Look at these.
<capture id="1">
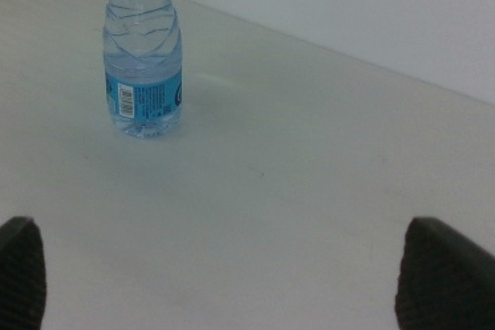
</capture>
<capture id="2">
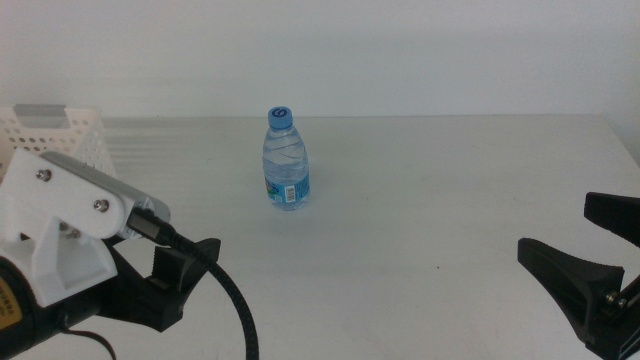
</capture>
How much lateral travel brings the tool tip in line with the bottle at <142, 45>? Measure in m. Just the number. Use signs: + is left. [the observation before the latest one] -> 0.047
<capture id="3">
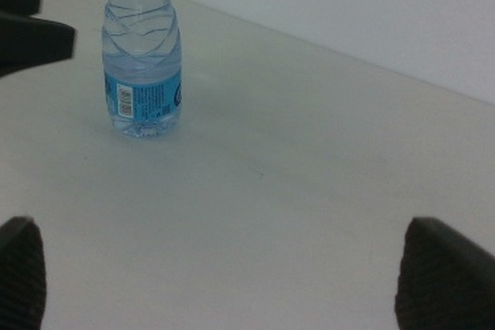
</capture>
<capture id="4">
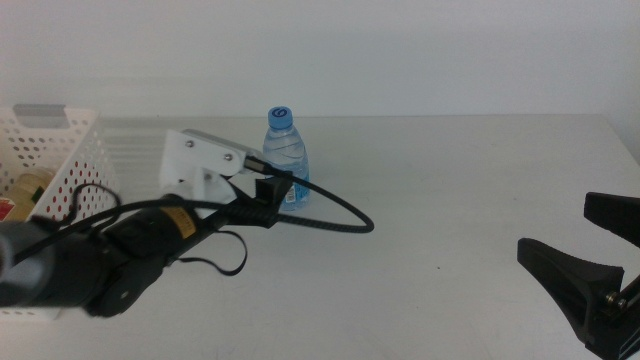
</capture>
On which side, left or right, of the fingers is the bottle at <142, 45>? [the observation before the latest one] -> left
